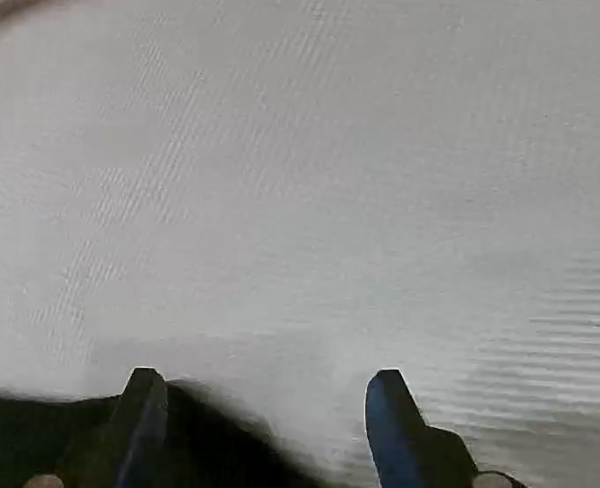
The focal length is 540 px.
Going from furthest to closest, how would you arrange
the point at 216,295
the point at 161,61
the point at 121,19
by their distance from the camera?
1. the point at 121,19
2. the point at 161,61
3. the point at 216,295

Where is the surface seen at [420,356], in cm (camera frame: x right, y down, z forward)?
(4.0, 3.7, 17.4)

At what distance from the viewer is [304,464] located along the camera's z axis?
17.3 cm

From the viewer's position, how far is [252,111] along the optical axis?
24.8cm

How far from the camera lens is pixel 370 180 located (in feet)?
0.68

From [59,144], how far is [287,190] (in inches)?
6.53

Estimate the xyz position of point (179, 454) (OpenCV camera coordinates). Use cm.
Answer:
(-4.2, 7.4, 18.0)

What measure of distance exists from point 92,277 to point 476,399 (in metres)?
0.18

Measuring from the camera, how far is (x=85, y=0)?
1.216 ft

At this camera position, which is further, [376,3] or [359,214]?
[376,3]

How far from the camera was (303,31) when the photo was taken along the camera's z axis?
0.842 feet

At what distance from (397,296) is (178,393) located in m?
0.09

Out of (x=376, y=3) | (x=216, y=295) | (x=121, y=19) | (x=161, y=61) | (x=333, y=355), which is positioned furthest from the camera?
(x=121, y=19)

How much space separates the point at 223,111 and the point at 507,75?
0.432 feet

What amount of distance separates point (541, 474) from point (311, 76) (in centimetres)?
18.8

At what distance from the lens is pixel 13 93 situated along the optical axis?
0.36 metres

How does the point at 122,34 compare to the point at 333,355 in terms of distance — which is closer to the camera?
the point at 333,355

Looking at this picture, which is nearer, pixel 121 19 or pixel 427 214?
pixel 427 214

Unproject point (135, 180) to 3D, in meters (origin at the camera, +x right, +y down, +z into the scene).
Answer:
(-0.081, -0.032, 0.261)

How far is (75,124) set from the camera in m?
0.30

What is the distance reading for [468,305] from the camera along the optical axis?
0.572 feet

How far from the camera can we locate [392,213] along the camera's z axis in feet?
0.65

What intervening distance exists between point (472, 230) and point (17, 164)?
0.28 meters
